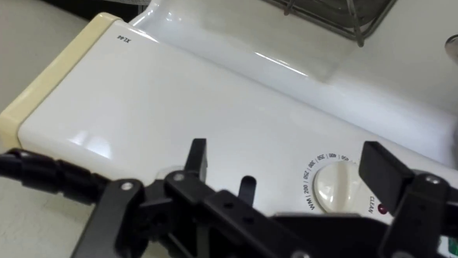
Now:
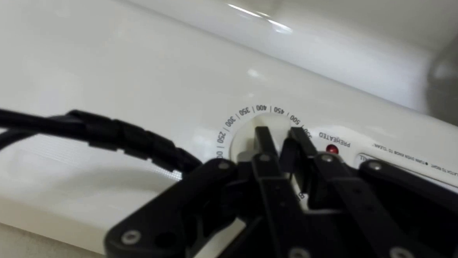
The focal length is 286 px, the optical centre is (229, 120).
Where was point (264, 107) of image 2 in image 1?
[334, 155]
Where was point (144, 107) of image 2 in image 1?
[254, 150]
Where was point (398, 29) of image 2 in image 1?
[429, 97]
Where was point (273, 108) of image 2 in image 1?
[341, 156]
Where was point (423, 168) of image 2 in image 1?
hidden
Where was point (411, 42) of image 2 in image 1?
[439, 107]
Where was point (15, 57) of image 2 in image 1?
[172, 110]
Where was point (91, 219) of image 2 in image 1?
hidden
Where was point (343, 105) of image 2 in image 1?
hidden
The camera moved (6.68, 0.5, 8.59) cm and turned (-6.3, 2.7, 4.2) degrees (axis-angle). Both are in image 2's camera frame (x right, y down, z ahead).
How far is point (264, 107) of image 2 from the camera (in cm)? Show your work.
In image 1: (334, 155)
Lens distortion: small
Without the rotation = (334, 155) rotated by (6.3, -2.7, -4.2) degrees = (319, 116)
Disparity in x = 319 - 264 = 55 px
Pixels from centre = 319 - 229 = 90 px
Depth = (focal length · move right - pixels from centre · move ahead) / disparity = (286 · 6.68 - 90 · 8.59) / 55 = (1910.48 - 773.1) / 55 = 1137.38 / 55 = 20.7 cm
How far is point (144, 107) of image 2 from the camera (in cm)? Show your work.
In image 1: (254, 150)
Lens distortion: small
Without the rotation = (254, 150) rotated by (6.3, -2.7, -4.2) degrees = (241, 117)
Disparity in x = 241 - 144 = 97 px
Pixels from centre = 241 - 229 = 12 px
Depth = (focal length · move right - pixels from centre · move ahead) / disparity = (286 · 6.68 - 12 · 8.59) / 97 = (1910.48 - 103.08) / 97 = 1807.4 / 97 = 18.6 cm
